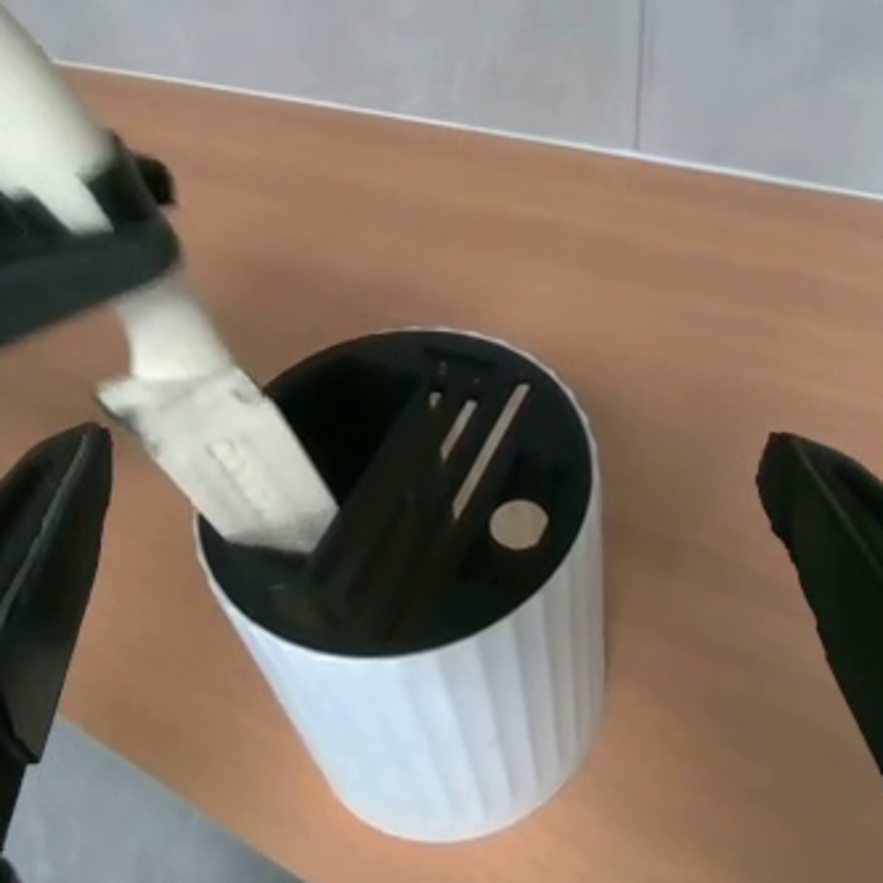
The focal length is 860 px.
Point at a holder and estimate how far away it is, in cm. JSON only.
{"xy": [462, 717], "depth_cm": 30.6}
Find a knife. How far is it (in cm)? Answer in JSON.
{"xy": [210, 438], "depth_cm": 27.2}
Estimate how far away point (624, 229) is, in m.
0.672
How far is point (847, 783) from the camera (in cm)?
40.4
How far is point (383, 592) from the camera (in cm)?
28.5
